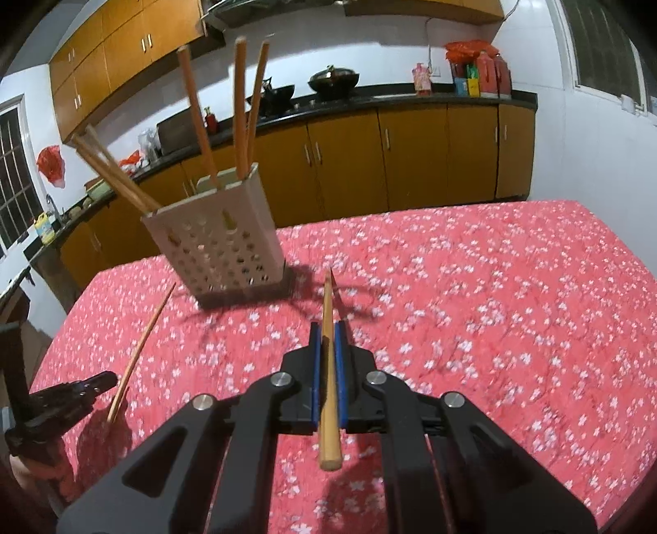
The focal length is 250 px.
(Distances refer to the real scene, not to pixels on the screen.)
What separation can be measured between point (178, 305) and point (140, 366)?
107mm

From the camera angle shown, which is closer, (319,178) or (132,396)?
(132,396)

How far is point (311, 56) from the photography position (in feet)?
4.262

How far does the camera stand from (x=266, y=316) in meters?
0.270

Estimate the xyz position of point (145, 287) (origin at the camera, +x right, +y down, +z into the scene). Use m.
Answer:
(-0.326, 0.035, 0.367)

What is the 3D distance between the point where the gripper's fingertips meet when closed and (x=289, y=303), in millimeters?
156

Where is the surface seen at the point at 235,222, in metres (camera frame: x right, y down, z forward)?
(-0.086, -0.043, 0.223)

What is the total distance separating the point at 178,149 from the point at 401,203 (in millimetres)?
1649

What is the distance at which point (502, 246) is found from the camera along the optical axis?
0.284 m

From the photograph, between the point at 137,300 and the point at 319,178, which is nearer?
the point at 137,300

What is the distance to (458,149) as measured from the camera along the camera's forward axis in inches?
48.32

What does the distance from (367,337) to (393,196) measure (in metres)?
1.335

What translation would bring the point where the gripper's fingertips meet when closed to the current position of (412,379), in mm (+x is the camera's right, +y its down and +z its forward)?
(67, 53, 51)

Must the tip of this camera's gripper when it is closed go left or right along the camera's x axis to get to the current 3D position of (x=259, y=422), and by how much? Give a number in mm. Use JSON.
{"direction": "left", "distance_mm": 19}

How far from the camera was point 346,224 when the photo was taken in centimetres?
38.9

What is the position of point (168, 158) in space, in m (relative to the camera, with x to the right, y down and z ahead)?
(-1.021, -0.703, 1.273)

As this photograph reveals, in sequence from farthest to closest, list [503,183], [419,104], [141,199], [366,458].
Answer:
1. [503,183]
2. [419,104]
3. [141,199]
4. [366,458]

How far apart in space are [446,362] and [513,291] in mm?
124

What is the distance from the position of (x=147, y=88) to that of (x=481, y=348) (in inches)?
96.53

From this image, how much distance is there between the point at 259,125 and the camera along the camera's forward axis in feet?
3.714

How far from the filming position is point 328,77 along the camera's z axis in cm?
115.1

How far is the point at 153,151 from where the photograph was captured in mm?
1508

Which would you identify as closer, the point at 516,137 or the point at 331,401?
the point at 331,401

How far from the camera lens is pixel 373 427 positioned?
6.3 centimetres

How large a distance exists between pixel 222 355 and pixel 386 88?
6.288 feet

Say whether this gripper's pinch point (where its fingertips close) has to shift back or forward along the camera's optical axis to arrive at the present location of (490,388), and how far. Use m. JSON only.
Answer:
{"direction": "forward", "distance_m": 0.025}

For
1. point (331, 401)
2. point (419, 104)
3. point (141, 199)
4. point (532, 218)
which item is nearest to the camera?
point (331, 401)
